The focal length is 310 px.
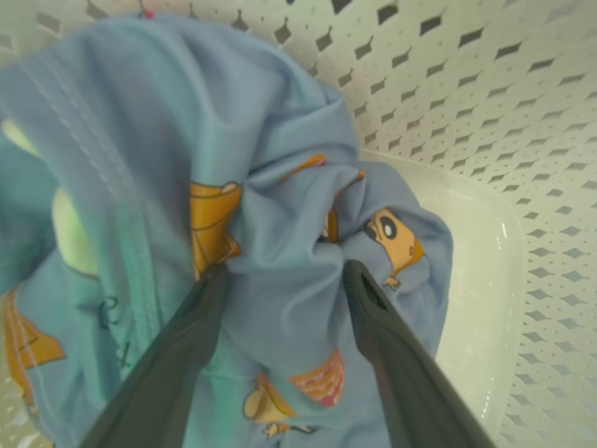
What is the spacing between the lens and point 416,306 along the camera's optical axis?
0.13m

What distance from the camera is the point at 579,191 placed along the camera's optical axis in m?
0.12

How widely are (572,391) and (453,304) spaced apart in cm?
6.3

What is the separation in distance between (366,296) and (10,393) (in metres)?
0.15

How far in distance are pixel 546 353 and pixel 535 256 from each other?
0.05 meters

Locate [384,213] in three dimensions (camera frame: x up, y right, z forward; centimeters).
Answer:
(0.4, 3.5, 12.4)

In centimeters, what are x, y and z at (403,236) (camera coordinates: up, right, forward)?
(-0.5, 4.3, 12.4)

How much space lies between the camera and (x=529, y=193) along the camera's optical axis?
13.6 cm

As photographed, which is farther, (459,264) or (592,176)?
(459,264)

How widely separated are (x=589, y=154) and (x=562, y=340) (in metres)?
0.09

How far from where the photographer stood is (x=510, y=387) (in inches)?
6.30

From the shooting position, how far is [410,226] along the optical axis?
0.13 m

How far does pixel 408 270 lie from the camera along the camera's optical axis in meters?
0.12

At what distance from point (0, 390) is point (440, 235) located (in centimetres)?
19.5

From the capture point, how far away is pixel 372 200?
4.86 inches

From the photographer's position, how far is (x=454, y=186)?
0.15m

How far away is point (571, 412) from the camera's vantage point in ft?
0.44

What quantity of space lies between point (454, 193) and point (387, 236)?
63mm

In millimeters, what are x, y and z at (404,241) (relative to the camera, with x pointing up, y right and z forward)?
(-7, 43, 124)
